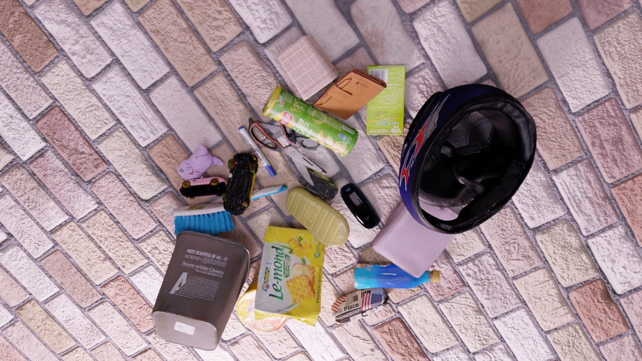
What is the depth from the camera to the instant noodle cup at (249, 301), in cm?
122.4
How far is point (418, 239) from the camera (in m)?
1.06
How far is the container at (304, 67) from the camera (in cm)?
100.2
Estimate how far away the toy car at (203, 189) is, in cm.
115.4
